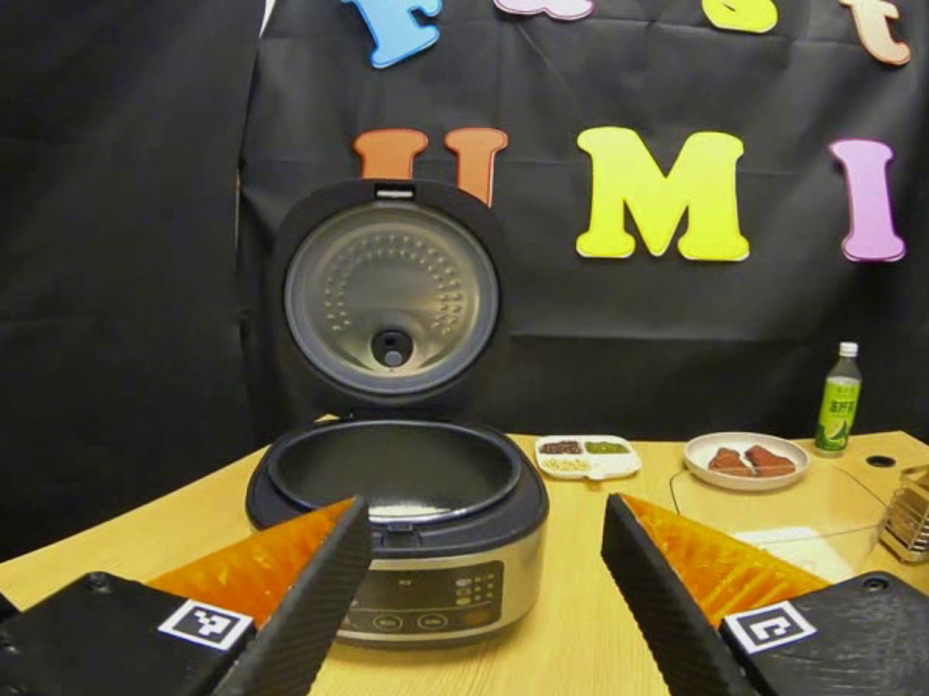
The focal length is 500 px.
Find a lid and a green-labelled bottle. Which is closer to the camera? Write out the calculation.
Lid: at (403, 231), depth ~ 40.8 cm
Green-labelled bottle: at (840, 387), depth ~ 65.1 cm
Depths: 40.8 < 65.1
Closer to the camera: lid
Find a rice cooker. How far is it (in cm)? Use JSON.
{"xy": [472, 539], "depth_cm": 27.0}
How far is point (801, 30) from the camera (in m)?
0.84
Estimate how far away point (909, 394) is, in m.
0.74
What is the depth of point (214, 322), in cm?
89.5
